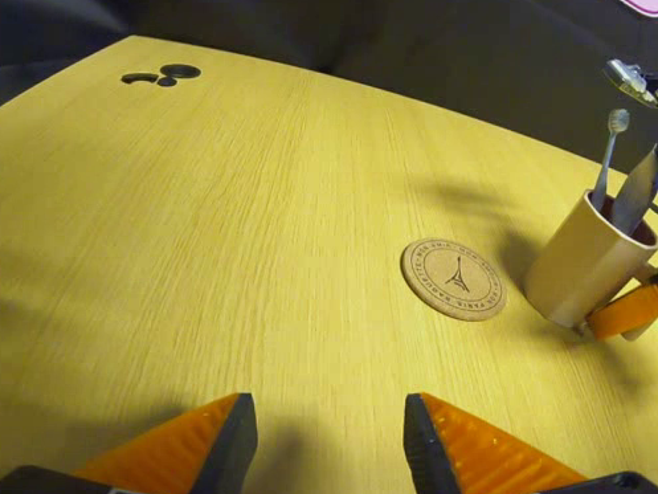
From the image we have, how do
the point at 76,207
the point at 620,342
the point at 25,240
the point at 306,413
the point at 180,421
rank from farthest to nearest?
the point at 620,342
the point at 76,207
the point at 25,240
the point at 306,413
the point at 180,421

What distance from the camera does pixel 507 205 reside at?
44.5 centimetres

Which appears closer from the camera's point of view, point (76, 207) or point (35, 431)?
point (35, 431)

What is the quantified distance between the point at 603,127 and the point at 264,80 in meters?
0.59

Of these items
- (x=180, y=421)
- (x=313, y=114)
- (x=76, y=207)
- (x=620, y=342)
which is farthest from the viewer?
(x=313, y=114)

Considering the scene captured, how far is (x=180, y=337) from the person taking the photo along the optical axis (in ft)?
0.70

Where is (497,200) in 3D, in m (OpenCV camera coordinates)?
(0.190, -0.057, 0.449)

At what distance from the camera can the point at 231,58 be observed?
569mm

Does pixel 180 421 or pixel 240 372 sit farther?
pixel 240 372

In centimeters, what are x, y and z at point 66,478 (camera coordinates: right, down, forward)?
(-6.2, 6.4, 7.3)

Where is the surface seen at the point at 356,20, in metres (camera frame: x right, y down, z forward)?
(0.038, -0.362, 0.520)

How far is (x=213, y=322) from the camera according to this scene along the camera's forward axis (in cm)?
22.9

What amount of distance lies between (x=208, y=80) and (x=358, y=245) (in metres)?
0.34

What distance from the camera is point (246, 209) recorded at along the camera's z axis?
315 mm

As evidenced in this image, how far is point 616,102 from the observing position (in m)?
0.57

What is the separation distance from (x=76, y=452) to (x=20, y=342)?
74 millimetres

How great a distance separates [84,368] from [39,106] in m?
0.33

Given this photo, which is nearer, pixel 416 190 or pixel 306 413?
pixel 306 413

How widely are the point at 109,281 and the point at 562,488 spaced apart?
24.2 cm

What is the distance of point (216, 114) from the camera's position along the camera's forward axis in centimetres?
42.1

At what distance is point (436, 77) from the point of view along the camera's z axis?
1.937ft

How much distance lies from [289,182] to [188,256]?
0.13 m

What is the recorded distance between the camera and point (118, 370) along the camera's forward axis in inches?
7.35
